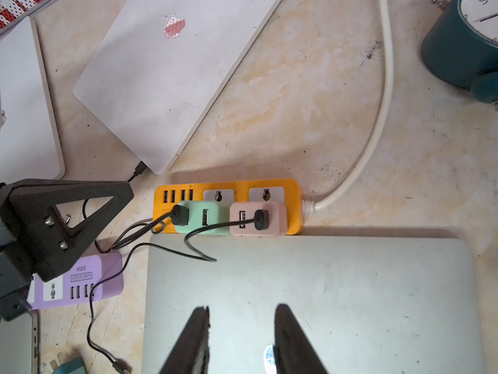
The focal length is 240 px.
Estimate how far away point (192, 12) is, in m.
0.31
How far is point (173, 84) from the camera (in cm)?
30.5
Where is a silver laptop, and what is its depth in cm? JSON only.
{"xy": [358, 295], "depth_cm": 20.9}
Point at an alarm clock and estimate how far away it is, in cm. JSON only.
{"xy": [474, 58], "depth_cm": 18.3}
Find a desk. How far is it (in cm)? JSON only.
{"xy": [301, 89], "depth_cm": 26.6}
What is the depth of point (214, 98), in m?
0.29
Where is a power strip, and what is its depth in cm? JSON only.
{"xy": [238, 190], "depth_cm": 24.0}
